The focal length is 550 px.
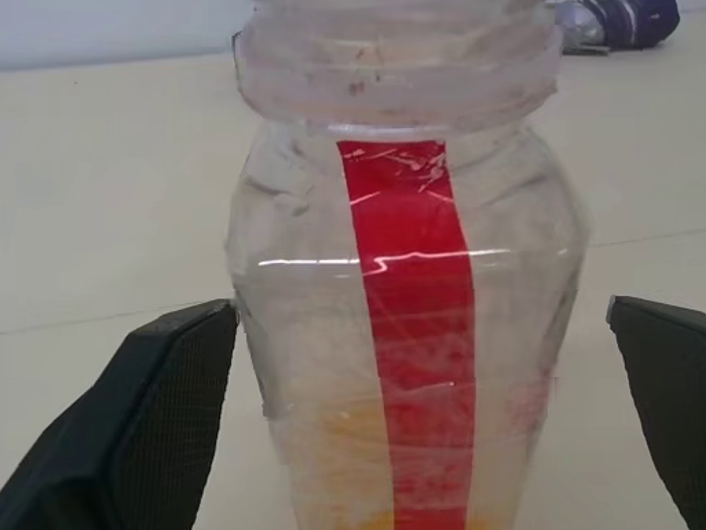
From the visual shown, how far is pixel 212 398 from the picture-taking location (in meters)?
0.09

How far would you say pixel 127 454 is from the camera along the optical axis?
0.201 feet

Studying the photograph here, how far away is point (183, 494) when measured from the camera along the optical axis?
7.4 centimetres

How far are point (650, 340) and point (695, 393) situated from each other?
0.047ft

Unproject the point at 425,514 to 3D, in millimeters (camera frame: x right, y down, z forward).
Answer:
(13, 45, 97)

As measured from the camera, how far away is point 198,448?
0.08 m

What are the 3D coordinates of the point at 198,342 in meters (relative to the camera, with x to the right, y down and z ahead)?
(-0.023, 0.012, 0.082)

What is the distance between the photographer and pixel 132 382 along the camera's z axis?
68mm

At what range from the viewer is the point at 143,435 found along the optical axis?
65 mm

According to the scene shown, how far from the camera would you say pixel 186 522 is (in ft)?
0.24

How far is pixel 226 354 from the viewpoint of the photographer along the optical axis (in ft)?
0.31

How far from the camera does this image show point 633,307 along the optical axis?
93 millimetres

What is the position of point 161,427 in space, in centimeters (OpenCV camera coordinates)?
(-2.4, 2.0, 6.9)

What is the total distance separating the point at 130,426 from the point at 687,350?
0.07 meters
